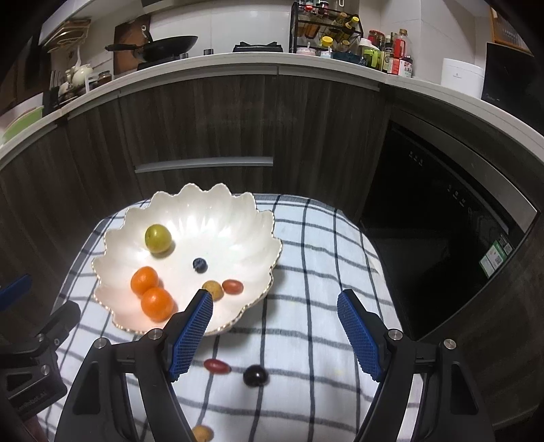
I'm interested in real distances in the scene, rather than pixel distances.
Let me check the distance from the spot at pixel (279, 167) to the spot at pixel (389, 155). A rough figure will do. Answer: About 41 cm.
how far away is the spot at pixel (103, 265) from the camera in this shot
A rough figure will do. Answer: About 23 cm.
what is distance between the spot at pixel (401, 184) and the spot at pixel (128, 134)
A rough figure will do. Answer: About 100 cm.
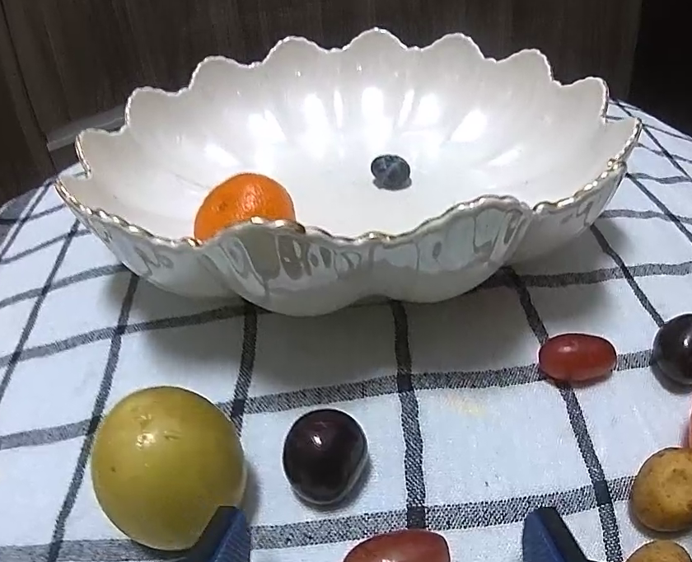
Let me check the distance from the spot at pixel (656, 28) to the spot at pixel (231, 471). A rough figure will do. Answer: About 87 cm.
how far away is the spot at pixel (243, 426) from the camera in this shot
A rough figure will do. Answer: About 17 cm.
what is distance between the spot at pixel (243, 426) and the spot at pixel (269, 529)
A rough figure will do. Answer: About 4 cm.
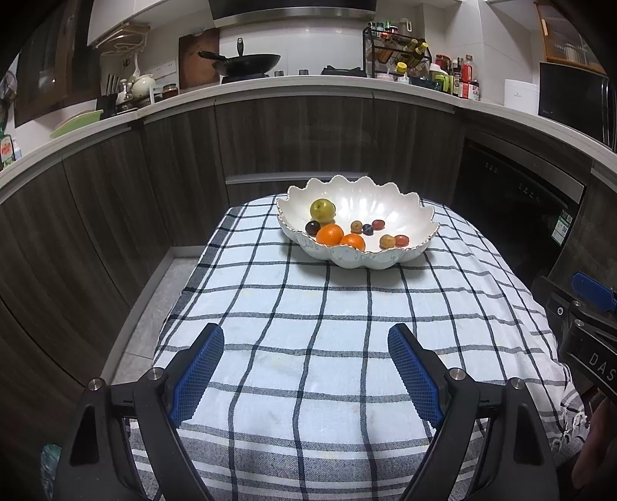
Let me check the distance from the spot at pixel (236, 451) to the spot at pixel (224, 106). A rough figure will do. Answer: About 95 cm.
how far away is the spot at pixel (219, 303) from the camera in this shot
A rough figure will do. Answer: About 31 cm.
what is distance between the spot at pixel (261, 351) and the spot at pixel (449, 348)
A rough figure will do. Answer: About 22 cm.
